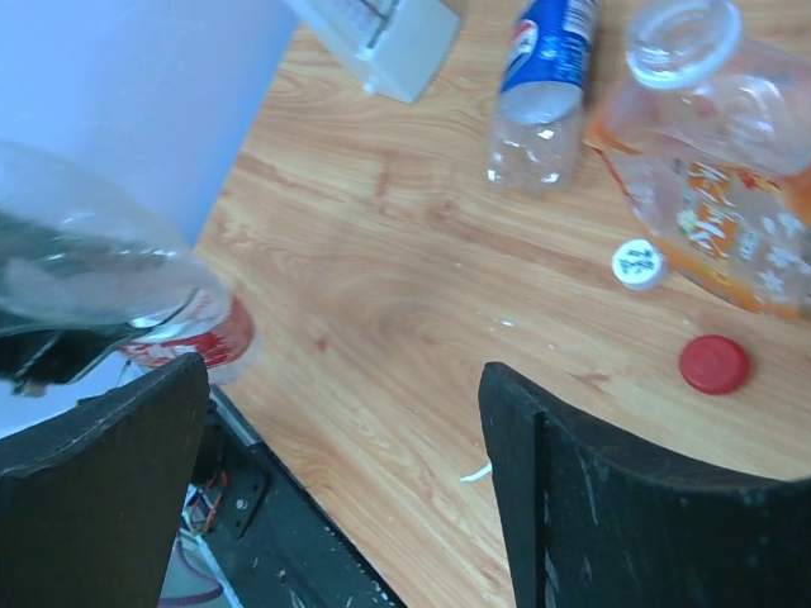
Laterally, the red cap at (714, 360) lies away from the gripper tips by 193 millimeters to the right.
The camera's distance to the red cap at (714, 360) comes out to 288 millimeters.
